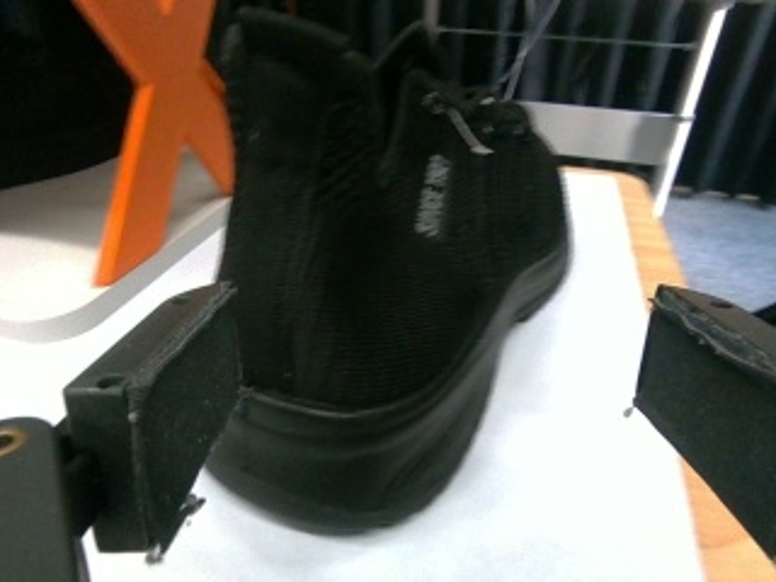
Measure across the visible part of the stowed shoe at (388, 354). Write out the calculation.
Real size ≈ 15.6 cm
Edges: (382, 524), (400, 42)
Size in pixels = √((400 − 382)² + (524 − 42)²) = 482 px
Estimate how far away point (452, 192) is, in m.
0.184
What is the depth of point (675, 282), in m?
0.305
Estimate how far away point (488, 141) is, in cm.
21.3
